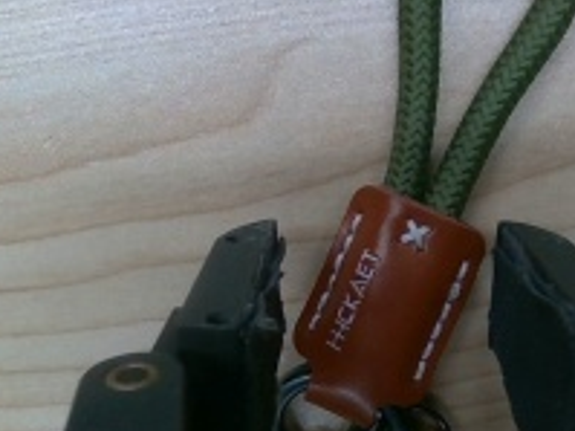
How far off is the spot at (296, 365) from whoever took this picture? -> ~4.2 inches.
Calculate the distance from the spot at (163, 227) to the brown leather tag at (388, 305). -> ~1.8 inches.
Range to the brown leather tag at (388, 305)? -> ~4.1 inches.
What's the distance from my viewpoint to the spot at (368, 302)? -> ~4.1 inches.
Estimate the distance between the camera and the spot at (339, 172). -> ~4.5 inches.
